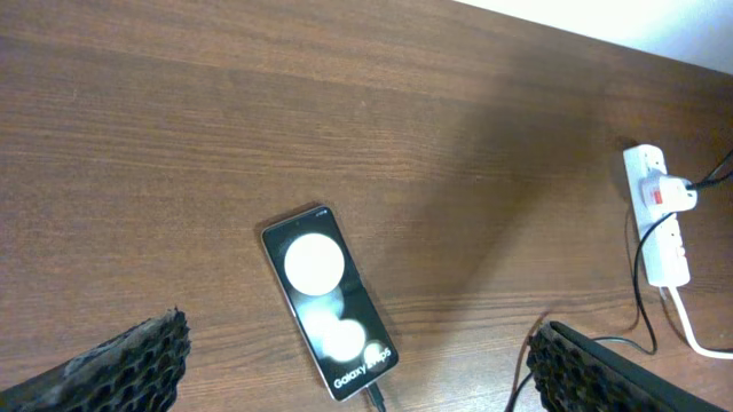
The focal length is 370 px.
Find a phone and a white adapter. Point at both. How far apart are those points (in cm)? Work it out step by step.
Phone: at (332, 307), depth: about 34.1 cm
White adapter: at (662, 196), depth: about 50.2 cm
Offset across the image: about 44.8 cm
Depth offset = 50.2 - 34.1 = 16.1 cm
Total distance = sqrt(offset across the image^2 + depth offset^2) = sqrt(44.8^2 + 16.1^2) = 47.6 cm
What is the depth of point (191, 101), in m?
0.339
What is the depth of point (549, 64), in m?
0.542
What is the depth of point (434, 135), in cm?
43.6
